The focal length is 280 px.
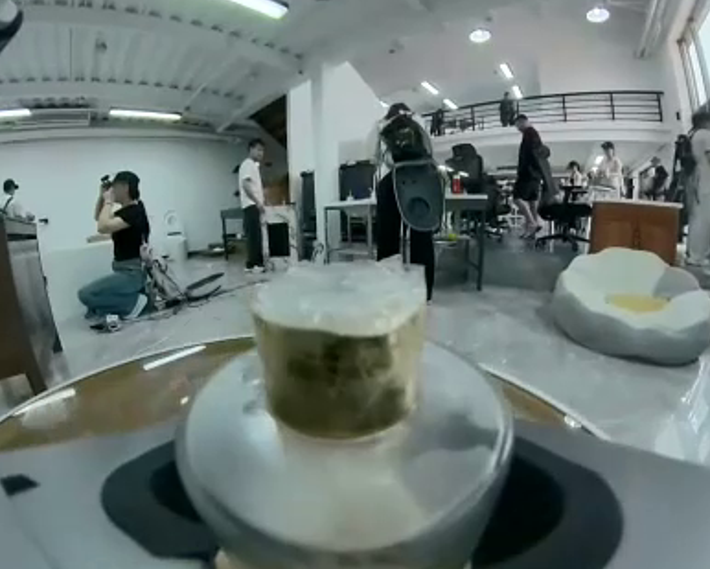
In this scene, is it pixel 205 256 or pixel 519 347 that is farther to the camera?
pixel 205 256

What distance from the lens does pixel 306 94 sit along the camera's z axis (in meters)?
3.723

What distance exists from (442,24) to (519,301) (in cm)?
276.8

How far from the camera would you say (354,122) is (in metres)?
4.142

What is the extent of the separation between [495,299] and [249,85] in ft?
15.416

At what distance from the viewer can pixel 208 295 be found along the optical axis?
236.7 cm

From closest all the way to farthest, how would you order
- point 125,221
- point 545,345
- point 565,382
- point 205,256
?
1. point 565,382
2. point 545,345
3. point 125,221
4. point 205,256

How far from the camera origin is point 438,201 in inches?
65.66

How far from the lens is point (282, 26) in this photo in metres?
2.414

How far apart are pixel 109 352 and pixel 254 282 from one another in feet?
5.483

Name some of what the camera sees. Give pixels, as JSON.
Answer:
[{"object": "stoppered container", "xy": [343, 347]}]

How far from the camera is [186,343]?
146.3cm

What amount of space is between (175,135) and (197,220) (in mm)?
1777

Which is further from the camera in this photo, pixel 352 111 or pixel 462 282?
pixel 352 111

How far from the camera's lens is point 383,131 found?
67.34 inches

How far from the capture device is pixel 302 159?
4.008 meters

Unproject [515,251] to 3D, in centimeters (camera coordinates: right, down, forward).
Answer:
(149.3, -29.5, 235.7)

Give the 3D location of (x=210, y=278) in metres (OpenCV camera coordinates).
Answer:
(-1.376, -0.043, 2.468)
